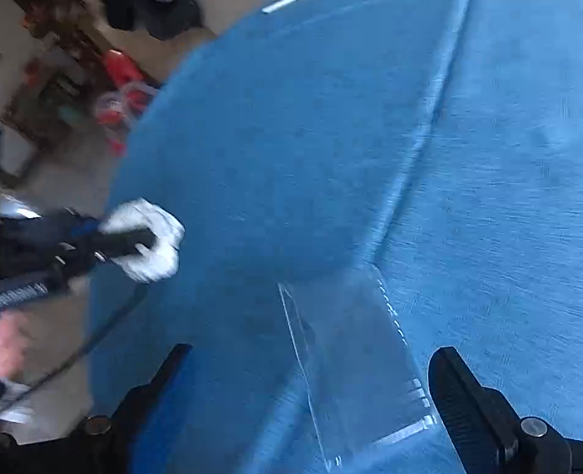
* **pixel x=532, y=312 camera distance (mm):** 150
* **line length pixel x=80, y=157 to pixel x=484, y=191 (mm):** 3578
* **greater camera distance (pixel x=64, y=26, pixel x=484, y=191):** pixel x=64, y=26
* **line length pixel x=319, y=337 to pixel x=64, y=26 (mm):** 4132
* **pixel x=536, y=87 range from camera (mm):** 211
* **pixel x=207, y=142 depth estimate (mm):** 384
